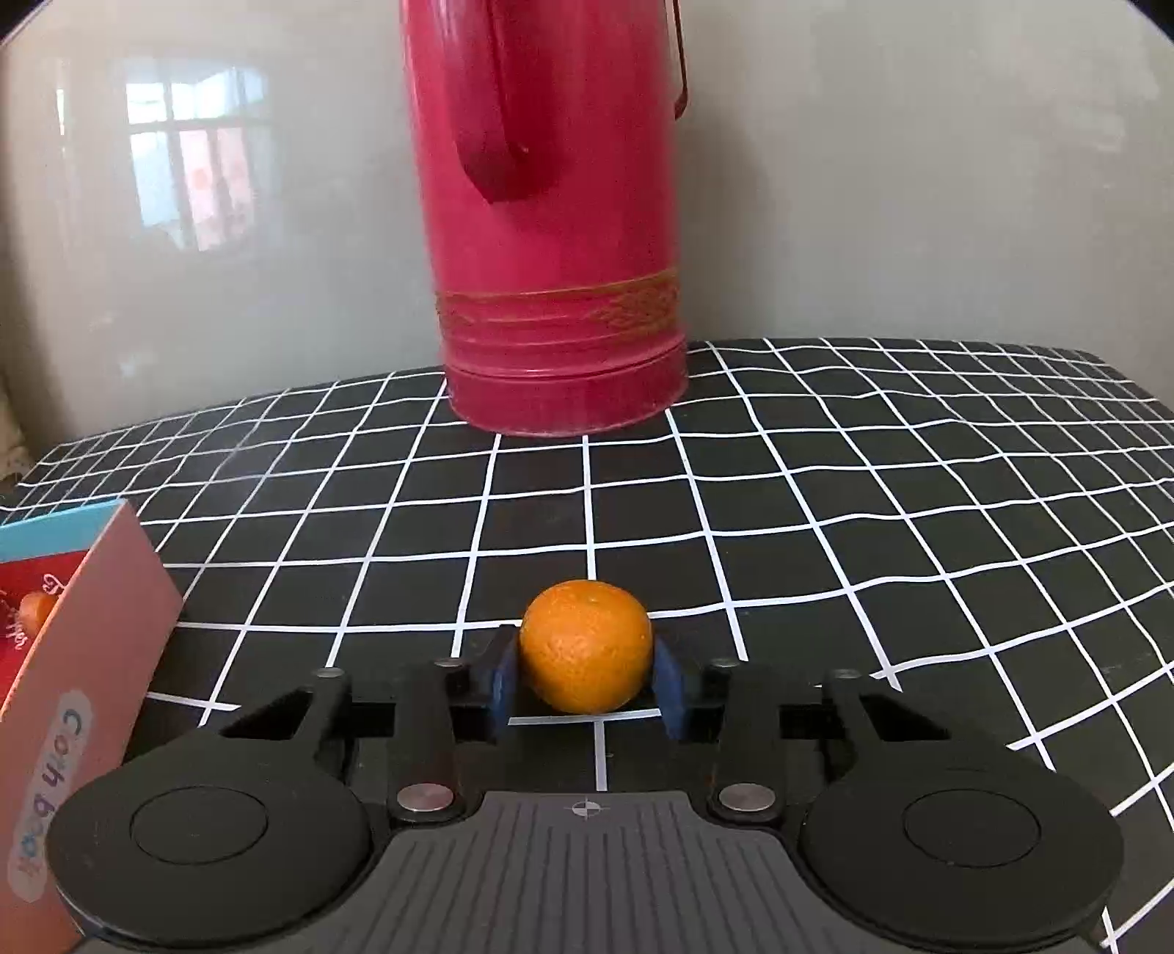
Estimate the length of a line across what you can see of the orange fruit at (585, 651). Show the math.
Physical span ≈ 3.6 cm
Edges: (585, 580), (585, 713)
Span in the image = 713 - 580 = 133 px
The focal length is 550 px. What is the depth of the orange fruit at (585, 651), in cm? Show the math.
Distance from the camera = focal length * physical span / span in the image = 550 * 3.6 / 133 = 14.9 cm
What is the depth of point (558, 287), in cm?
24.1
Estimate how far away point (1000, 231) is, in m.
0.335
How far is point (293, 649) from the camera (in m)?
0.174
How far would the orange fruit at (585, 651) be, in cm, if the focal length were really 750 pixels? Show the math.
Distance from the camera = focal length * physical span / span in the image = 750 * 3.6 / 133 = 20.3 cm
